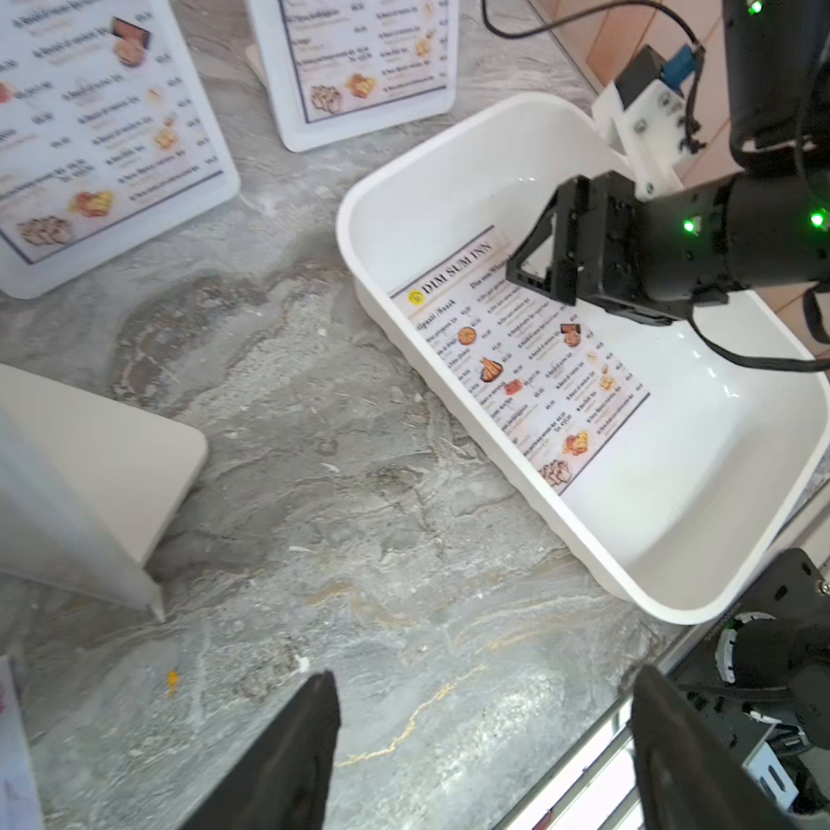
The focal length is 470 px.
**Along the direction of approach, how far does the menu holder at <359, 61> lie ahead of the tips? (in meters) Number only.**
0.382

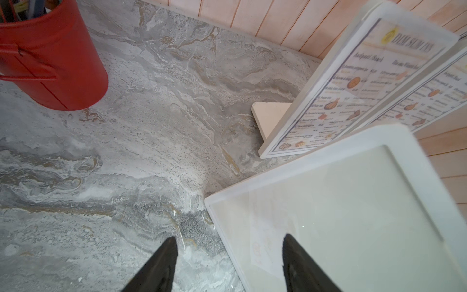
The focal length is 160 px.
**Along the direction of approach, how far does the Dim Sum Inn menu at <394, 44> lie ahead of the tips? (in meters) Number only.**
0.127

